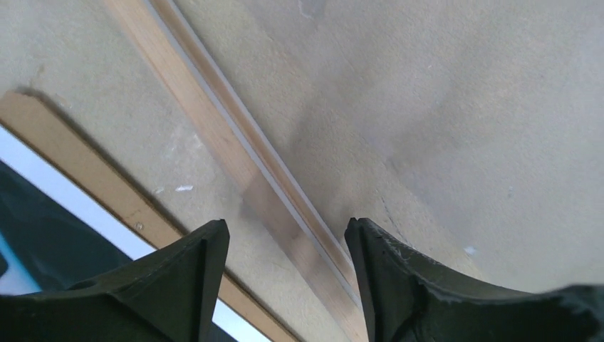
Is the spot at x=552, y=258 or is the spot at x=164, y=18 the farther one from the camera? spot at x=552, y=258
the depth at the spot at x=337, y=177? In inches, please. 6.1
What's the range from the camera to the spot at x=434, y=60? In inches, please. 5.3
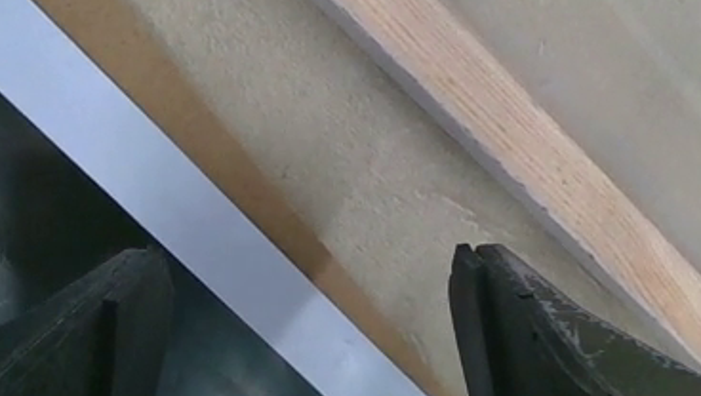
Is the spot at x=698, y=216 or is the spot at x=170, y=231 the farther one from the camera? spot at x=698, y=216
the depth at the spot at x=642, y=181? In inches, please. 8.0
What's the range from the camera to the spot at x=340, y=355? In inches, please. 7.4
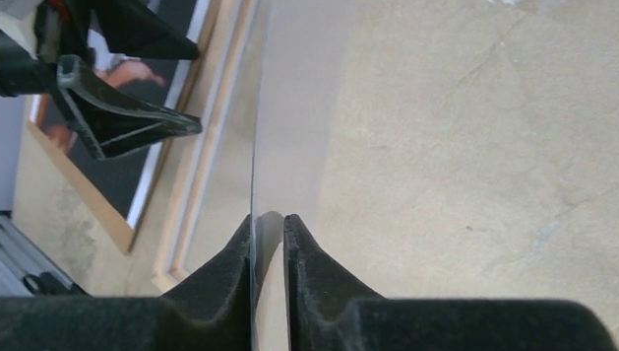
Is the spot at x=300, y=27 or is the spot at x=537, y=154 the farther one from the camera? spot at x=300, y=27
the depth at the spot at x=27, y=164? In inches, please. 23.1
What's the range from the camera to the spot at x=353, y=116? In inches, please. 11.5
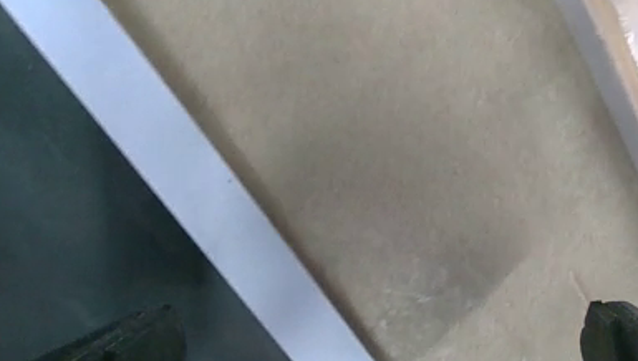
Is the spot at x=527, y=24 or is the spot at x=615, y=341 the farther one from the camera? spot at x=527, y=24
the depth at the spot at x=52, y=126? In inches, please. 6.2
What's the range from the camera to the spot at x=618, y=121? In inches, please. 6.1
